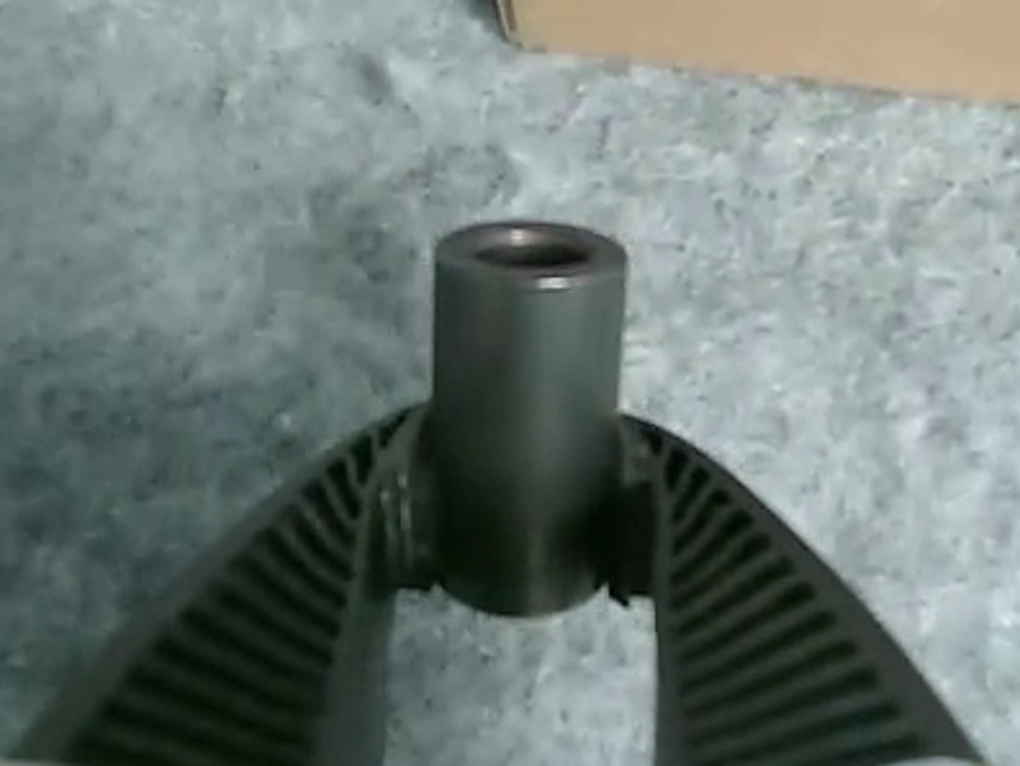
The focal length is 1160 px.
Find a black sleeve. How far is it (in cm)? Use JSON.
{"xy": [530, 325], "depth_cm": 10.4}
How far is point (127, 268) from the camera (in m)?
0.162
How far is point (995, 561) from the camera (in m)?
0.148
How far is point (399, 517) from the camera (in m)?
0.109
